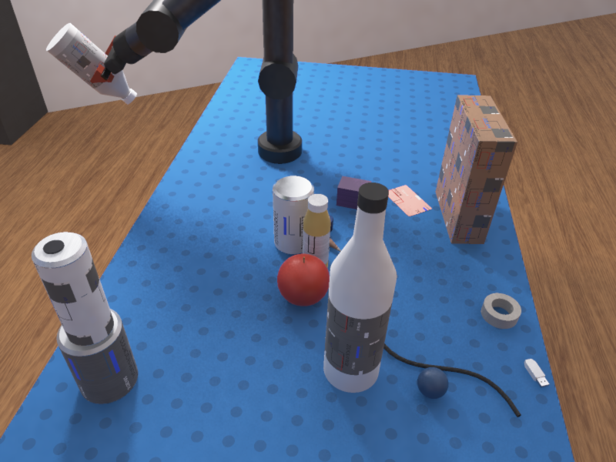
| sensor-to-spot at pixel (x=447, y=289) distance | 82 cm. |
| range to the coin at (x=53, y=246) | 52 cm. |
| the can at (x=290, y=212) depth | 81 cm. |
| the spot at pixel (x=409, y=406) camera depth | 67 cm. |
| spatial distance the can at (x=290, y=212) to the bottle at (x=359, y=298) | 29 cm. |
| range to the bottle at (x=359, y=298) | 56 cm. |
